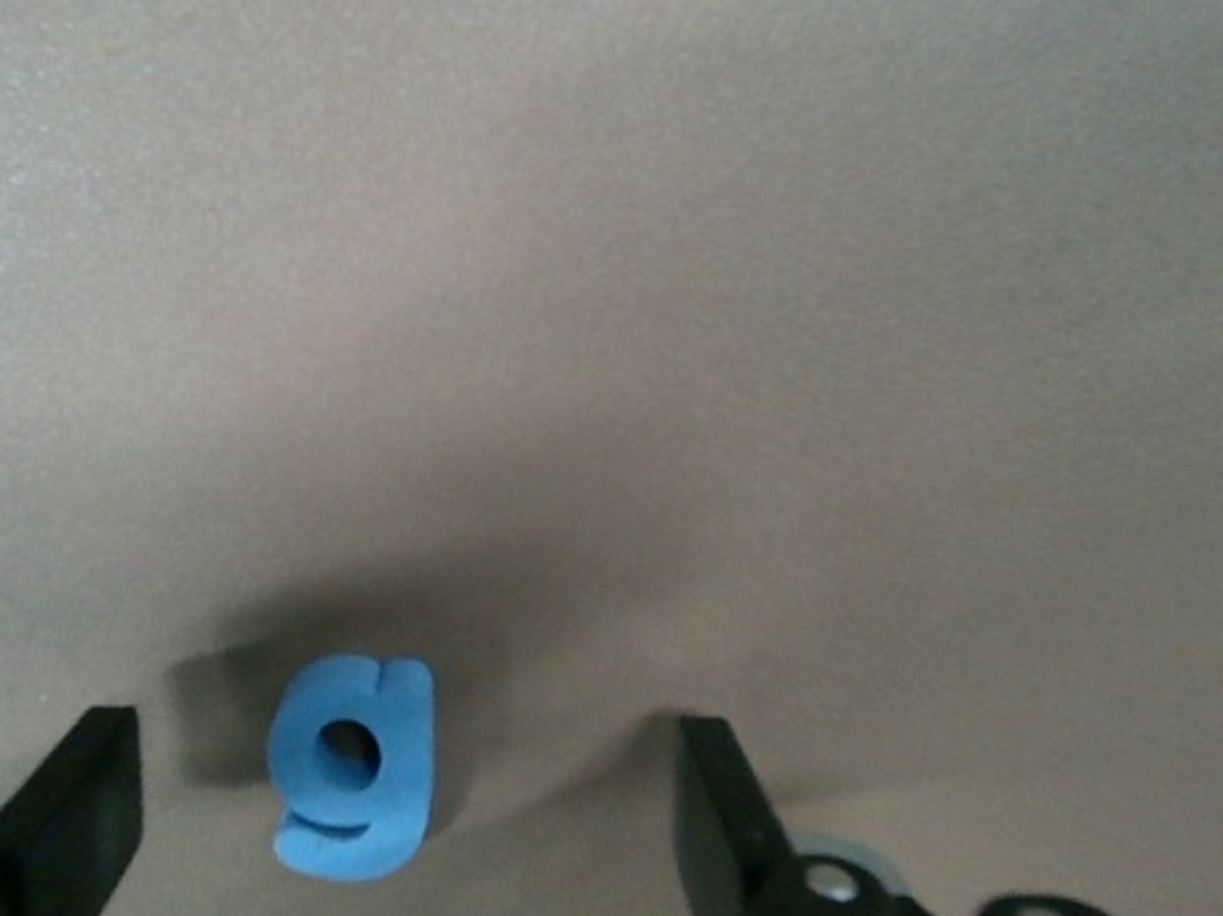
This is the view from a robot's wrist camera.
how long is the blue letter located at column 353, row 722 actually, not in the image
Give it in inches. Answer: roughly 1.3 in
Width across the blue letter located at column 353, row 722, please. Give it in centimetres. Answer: roughly 2.4 cm
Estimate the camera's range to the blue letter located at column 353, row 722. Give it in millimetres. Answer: roughly 153 mm
